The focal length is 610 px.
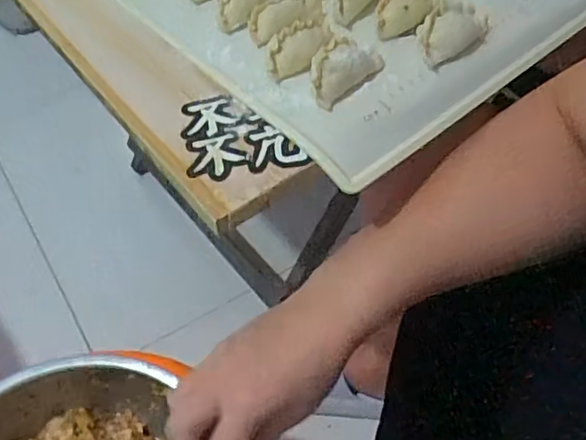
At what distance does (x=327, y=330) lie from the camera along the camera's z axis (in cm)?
37.1

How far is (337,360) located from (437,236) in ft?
0.322

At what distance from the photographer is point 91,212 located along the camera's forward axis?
93.6 cm

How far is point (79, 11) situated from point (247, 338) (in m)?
0.278

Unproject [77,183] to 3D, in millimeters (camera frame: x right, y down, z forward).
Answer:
(-328, -56, 916)

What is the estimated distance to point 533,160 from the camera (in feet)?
1.253

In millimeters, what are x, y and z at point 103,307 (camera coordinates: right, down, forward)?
(-310, 143, 986)

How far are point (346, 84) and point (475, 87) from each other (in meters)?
0.086

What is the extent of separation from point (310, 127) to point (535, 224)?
152mm

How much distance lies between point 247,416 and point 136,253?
664 millimetres

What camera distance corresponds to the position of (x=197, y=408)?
0.369 meters

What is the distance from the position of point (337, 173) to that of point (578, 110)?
5.77 inches

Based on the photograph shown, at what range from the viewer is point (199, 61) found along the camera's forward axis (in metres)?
0.427

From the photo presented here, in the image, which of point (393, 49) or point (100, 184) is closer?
point (393, 49)

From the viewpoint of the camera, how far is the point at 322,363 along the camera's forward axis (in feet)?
1.217

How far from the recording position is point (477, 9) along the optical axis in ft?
1.424

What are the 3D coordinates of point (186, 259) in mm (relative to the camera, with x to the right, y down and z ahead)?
(-177, 66, 1001)

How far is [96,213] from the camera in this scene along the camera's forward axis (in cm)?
93.8

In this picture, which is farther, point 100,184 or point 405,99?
point 100,184

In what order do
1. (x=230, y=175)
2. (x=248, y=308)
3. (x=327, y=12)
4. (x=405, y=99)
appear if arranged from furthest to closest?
1. (x=248, y=308)
2. (x=327, y=12)
3. (x=405, y=99)
4. (x=230, y=175)

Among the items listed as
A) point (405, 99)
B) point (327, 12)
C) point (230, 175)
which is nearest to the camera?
point (230, 175)

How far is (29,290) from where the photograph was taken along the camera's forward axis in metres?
0.956
